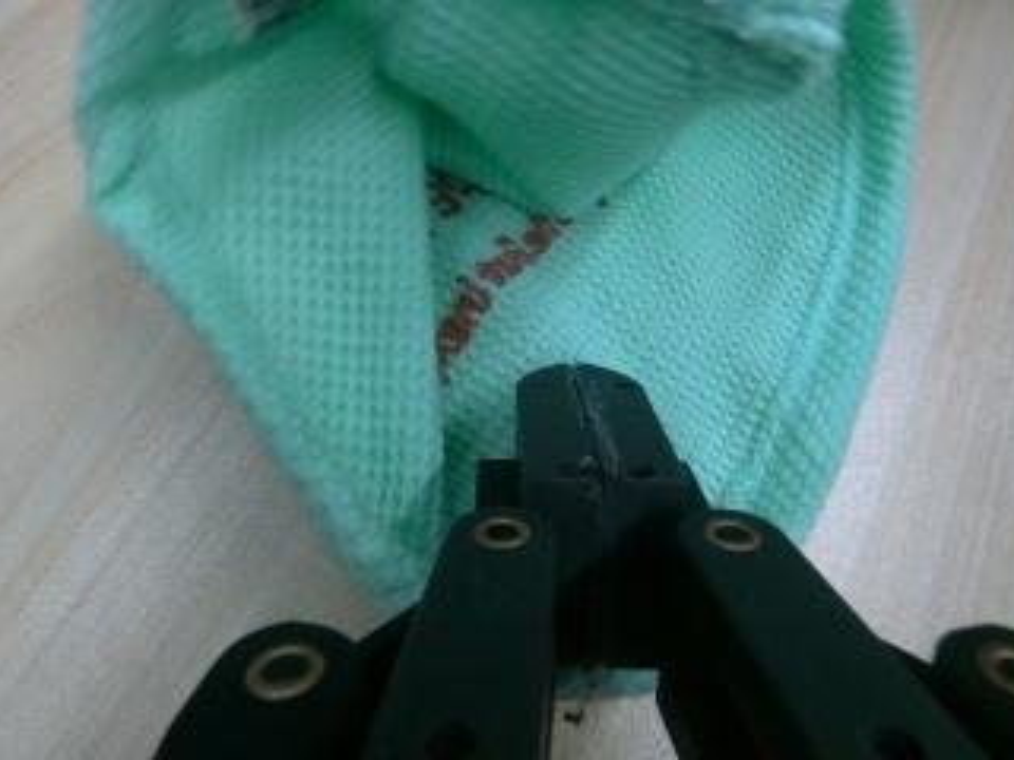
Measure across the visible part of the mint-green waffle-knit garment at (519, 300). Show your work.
True size: about 10.6 cm
Opposite edges: (175, 300), (888, 300)
Size in pixels = 888 - 175 = 713 px
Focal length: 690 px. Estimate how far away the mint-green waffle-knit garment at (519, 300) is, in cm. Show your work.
Distance from the camera = focal length * true size / size in pixels = 690 * 10.6 / 713 = 10.3 cm
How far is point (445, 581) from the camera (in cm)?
6.3
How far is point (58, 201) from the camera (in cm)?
12.1
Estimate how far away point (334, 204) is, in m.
0.092
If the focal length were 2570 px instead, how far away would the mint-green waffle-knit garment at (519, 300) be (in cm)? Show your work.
Distance from the camera = focal length * true size / size in pixels = 2570 * 10.6 / 713 = 38.2 cm
